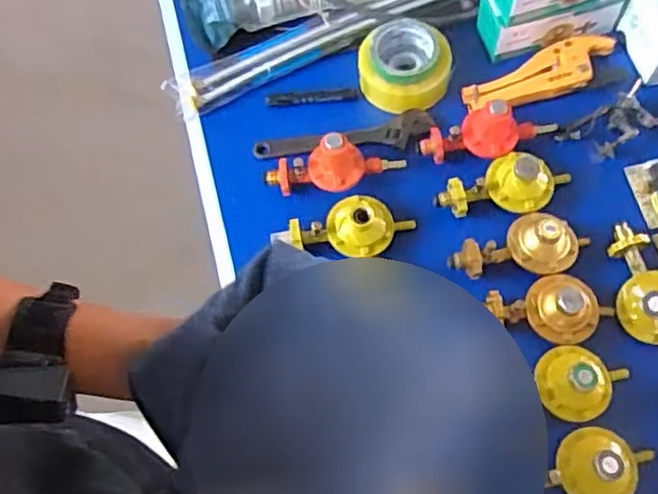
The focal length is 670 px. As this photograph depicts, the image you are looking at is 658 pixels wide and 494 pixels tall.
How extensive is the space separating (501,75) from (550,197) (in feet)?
0.668

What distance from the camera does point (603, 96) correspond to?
89.7 centimetres

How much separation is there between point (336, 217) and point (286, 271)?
412 millimetres

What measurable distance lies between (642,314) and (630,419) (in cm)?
12.3

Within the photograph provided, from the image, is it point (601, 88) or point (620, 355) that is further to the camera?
point (601, 88)

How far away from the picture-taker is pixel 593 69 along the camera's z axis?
92.6 cm

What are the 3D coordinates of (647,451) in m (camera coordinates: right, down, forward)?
(0.354, 0.227, 0.743)

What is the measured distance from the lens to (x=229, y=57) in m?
0.982

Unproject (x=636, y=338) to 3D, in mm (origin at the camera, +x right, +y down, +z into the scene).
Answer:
(364, 109, 788)

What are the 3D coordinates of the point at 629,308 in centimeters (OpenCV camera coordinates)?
(35.5, 7.3, 78.8)

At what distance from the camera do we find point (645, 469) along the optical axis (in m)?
0.738

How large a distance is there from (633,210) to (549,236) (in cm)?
14.3

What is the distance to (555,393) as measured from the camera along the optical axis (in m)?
0.746

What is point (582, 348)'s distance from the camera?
2.554 feet

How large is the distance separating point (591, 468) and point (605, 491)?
0.027 metres

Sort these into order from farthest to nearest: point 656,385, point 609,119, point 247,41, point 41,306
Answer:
point 247,41 > point 609,119 > point 656,385 > point 41,306

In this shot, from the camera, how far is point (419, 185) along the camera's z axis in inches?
34.79

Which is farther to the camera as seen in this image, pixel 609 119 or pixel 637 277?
pixel 609 119

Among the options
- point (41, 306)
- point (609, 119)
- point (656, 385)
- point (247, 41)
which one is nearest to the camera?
point (41, 306)

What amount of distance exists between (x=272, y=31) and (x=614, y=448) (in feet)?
2.353

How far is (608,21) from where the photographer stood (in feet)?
3.130

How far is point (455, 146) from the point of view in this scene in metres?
0.880

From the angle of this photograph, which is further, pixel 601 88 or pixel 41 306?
pixel 601 88
